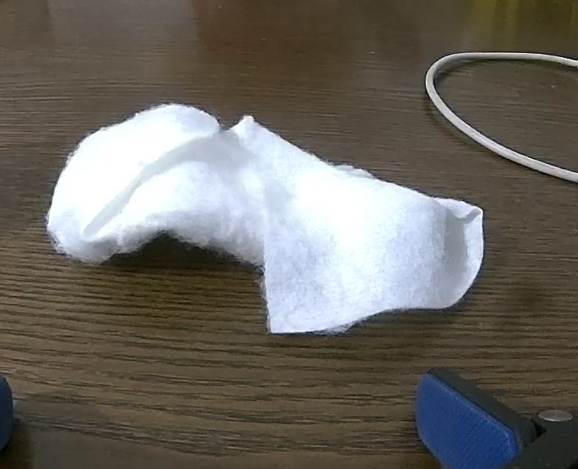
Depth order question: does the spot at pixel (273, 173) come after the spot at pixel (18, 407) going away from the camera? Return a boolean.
true
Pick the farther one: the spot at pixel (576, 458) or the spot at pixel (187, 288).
The spot at pixel (187, 288) is the more distant one.
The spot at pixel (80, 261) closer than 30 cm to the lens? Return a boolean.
true
